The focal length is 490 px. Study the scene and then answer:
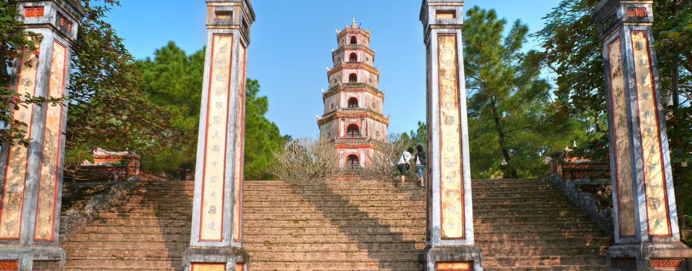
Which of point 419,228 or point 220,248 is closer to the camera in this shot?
point 220,248

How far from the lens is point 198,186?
6.40 metres

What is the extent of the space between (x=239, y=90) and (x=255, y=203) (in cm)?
381

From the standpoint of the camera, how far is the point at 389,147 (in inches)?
810

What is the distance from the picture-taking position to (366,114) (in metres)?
26.0

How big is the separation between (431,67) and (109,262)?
5.60 m

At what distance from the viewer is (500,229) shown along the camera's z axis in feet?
27.9

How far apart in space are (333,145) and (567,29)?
1465 cm

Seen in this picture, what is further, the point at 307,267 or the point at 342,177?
the point at 342,177

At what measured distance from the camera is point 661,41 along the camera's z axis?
6.31 metres

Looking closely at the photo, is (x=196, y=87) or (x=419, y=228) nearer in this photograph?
(x=419, y=228)

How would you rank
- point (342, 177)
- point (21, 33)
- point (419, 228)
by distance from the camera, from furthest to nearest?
point (342, 177), point (419, 228), point (21, 33)

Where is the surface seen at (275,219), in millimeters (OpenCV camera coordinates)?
(-1331, 1576, 9305)

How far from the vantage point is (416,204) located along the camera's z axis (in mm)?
9828

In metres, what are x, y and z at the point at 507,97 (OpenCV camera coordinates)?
(4.89, -1.14, 14.94)

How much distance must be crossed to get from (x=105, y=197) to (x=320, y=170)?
10762 mm

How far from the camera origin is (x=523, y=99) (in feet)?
47.0

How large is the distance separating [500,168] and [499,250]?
25.2 ft

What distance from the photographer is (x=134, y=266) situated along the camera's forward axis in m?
7.37

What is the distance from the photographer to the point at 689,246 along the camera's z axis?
803 centimetres

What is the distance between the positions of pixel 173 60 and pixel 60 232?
807cm

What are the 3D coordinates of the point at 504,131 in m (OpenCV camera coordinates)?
(4.88, -0.13, 15.21)

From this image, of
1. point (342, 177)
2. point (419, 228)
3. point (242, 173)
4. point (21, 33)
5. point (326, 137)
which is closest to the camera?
point (21, 33)
